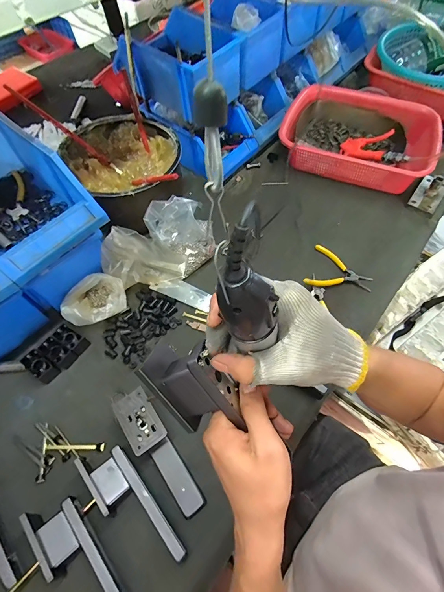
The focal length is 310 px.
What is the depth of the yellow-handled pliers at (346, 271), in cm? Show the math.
Edges: (315, 245), (370, 290)
Physical size across the view ≈ 14.4 cm
Apparent size = sqrt((370 - 315)^2 + (290 - 245)^2) = 71 px
Distance from the camera = focal length * physical size / apparent size = 310 * 14.4 / 71 = 62.9 cm
